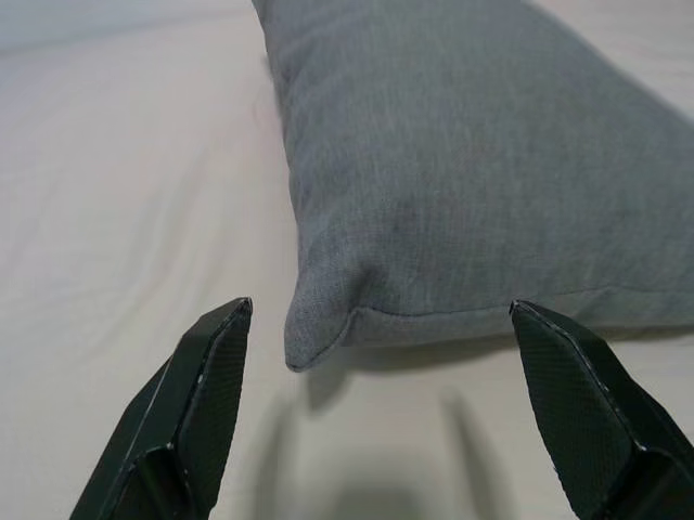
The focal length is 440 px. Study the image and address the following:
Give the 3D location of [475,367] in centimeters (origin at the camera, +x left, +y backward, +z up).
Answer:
(-5.7, -19.5, -5.1)

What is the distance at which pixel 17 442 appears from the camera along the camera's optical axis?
19.1 cm

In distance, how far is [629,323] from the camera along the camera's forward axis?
0.660 ft

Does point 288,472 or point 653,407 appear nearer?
point 653,407

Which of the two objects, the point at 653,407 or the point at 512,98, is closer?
the point at 653,407

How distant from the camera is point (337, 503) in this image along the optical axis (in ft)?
0.549

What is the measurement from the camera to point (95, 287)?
0.257 m

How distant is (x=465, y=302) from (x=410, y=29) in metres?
0.137

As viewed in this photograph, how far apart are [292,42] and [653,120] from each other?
19.0cm

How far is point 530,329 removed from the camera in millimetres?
102

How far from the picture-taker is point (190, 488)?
0.070 meters

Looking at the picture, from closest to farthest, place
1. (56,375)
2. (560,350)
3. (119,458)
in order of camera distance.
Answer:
(119,458) < (560,350) < (56,375)

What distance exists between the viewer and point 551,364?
0.091 metres

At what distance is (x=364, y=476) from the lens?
17.4 cm

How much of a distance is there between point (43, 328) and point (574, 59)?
0.304 m

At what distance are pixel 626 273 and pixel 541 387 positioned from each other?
0.108 metres

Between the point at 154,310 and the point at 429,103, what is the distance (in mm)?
176

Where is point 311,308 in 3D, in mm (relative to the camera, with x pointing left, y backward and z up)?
(11, -141, -17)

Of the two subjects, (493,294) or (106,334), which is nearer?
(493,294)

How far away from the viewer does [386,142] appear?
6.26 inches

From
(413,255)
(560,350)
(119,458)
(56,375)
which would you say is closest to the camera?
(119,458)

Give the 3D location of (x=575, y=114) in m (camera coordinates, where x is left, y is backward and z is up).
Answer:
(-0.093, -0.179, 0.057)

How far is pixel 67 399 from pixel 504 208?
0.685 ft
